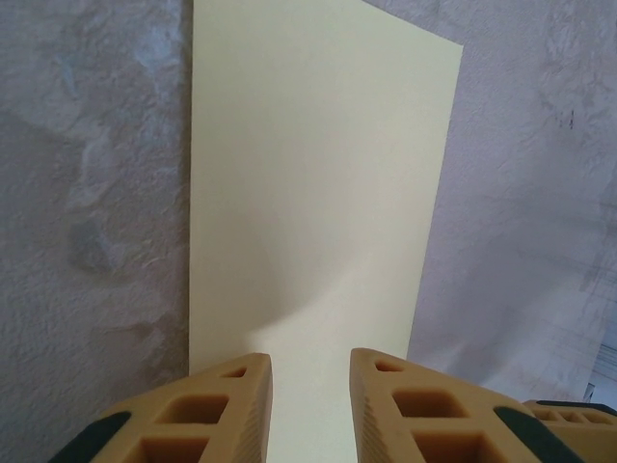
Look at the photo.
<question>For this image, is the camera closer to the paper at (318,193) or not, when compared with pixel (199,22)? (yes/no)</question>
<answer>No.</answer>
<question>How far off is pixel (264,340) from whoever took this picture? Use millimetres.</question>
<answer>Pixel (264,340) sits about 105 mm away.</answer>
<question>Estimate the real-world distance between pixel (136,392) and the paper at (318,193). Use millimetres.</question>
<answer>About 65 mm, straight-line.</answer>
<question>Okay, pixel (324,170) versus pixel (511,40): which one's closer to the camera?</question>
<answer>Pixel (324,170).</answer>
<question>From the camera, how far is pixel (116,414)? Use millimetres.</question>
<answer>Estimated at 64 mm.</answer>
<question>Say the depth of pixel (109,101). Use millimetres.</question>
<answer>Estimated at 66 mm.</answer>
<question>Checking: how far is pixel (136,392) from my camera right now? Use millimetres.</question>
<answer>Around 84 mm.</answer>
